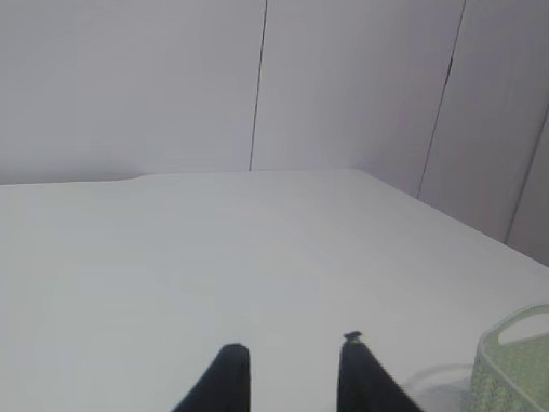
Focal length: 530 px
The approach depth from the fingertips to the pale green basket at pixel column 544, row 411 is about 126 millimeters.
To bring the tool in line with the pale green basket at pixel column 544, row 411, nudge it right.
